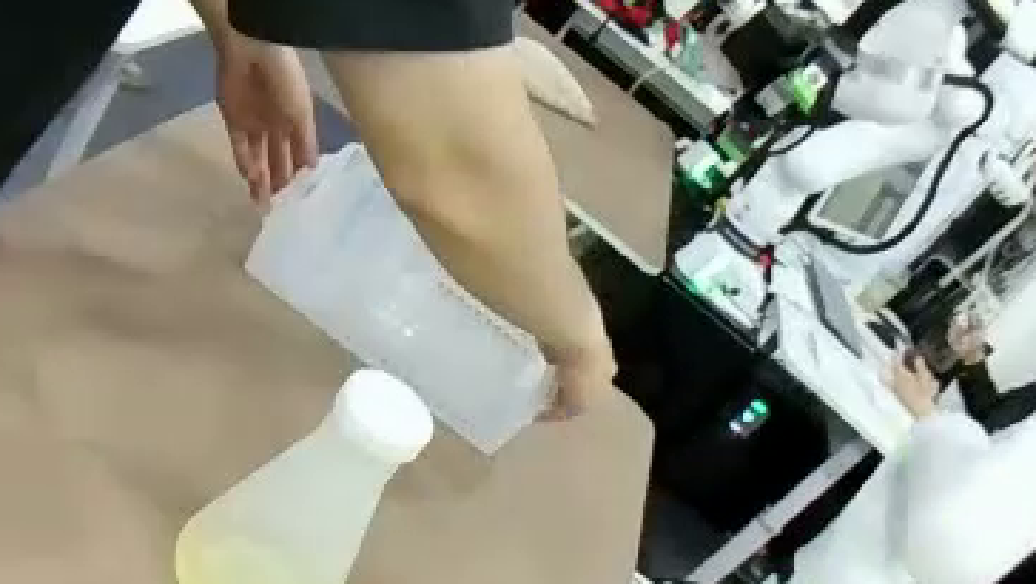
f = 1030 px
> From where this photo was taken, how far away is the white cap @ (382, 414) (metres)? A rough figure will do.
0.52 metres
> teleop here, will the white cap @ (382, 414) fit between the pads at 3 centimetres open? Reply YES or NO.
NO
